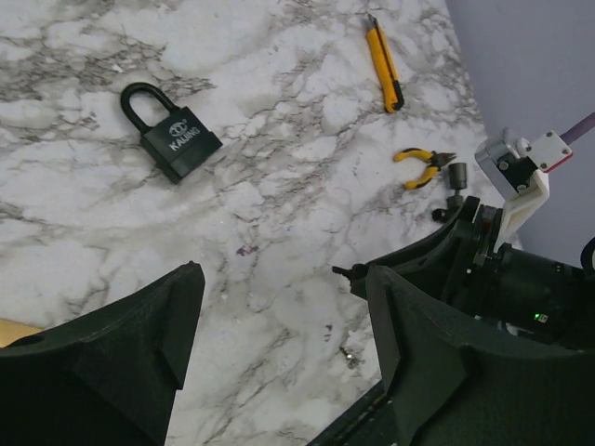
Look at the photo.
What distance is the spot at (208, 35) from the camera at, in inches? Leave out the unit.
14.8
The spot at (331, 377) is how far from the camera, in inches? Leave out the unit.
15.8
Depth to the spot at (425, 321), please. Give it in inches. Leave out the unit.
3.4
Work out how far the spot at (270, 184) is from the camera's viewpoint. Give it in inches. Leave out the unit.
15.4
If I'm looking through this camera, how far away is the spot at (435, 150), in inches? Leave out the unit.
23.4
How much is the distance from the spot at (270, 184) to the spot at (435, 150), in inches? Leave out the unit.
13.1
